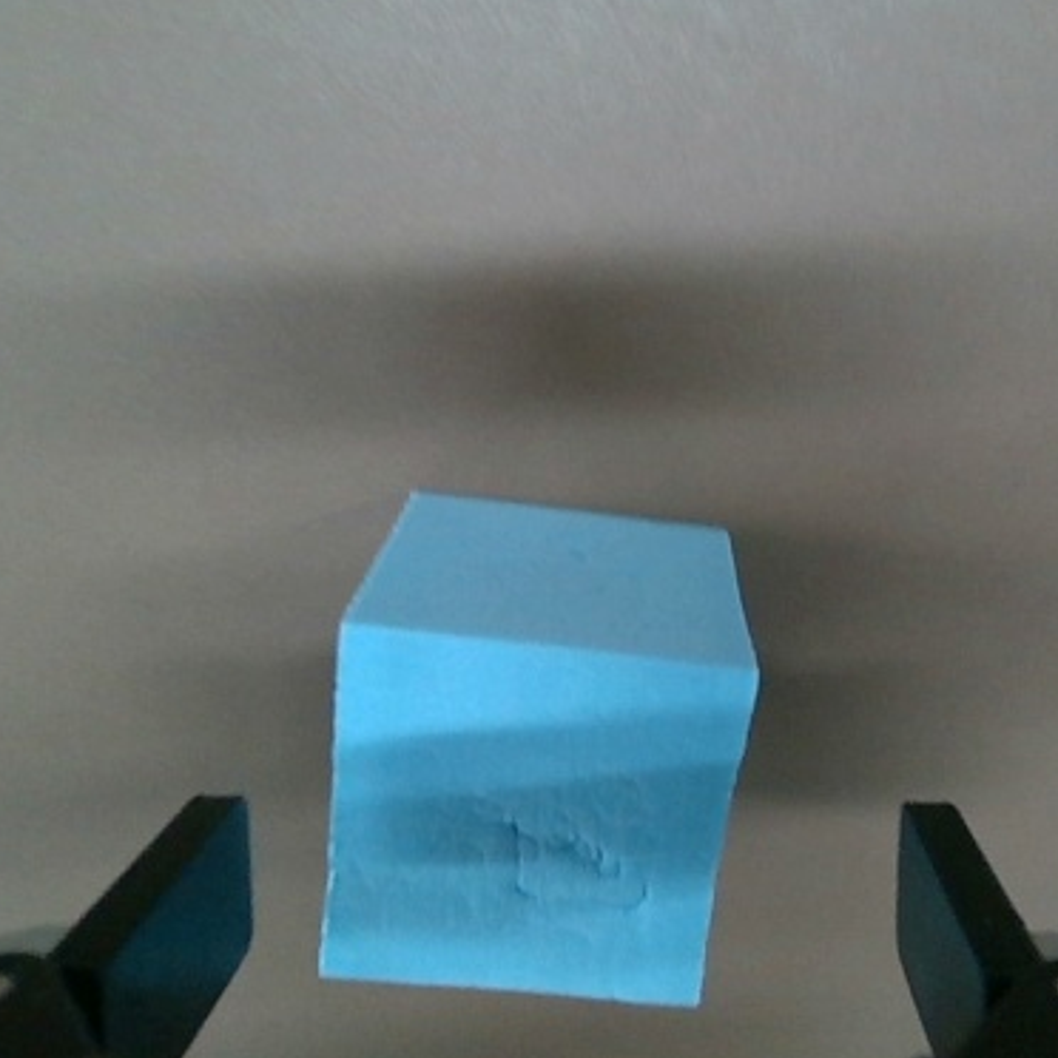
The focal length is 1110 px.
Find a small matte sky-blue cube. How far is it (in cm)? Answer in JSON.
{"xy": [544, 692], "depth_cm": 14.7}
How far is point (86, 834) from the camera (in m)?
0.226
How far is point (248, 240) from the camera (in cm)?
19.5
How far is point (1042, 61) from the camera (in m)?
0.191
